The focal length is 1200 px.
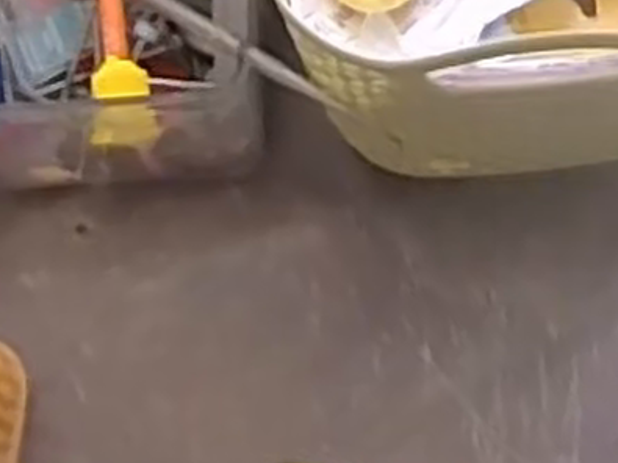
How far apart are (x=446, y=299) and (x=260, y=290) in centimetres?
5.0

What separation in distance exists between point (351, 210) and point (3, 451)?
0.353ft

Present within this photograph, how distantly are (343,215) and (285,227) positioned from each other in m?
0.016

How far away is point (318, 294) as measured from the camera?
1.047ft

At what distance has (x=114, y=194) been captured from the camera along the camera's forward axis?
0.340 meters

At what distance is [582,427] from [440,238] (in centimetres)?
6.3

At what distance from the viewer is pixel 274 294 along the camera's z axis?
1.051 ft

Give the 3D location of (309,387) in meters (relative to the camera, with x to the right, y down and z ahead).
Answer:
(0.000, 0.040, 0.311)

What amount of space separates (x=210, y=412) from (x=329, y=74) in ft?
0.304

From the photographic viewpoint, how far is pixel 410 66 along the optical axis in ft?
0.813

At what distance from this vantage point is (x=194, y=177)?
325 millimetres

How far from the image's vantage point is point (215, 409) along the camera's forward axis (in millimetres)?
311

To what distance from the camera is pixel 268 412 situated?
309 millimetres

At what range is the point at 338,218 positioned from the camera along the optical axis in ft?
1.070

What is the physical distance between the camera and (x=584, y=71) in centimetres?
25.7

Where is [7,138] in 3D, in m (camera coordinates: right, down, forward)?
(-0.079, -0.025, 0.324)

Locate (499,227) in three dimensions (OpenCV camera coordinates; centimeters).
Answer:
(5.2, -0.1, 31.9)

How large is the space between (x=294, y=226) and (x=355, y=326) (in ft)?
0.109
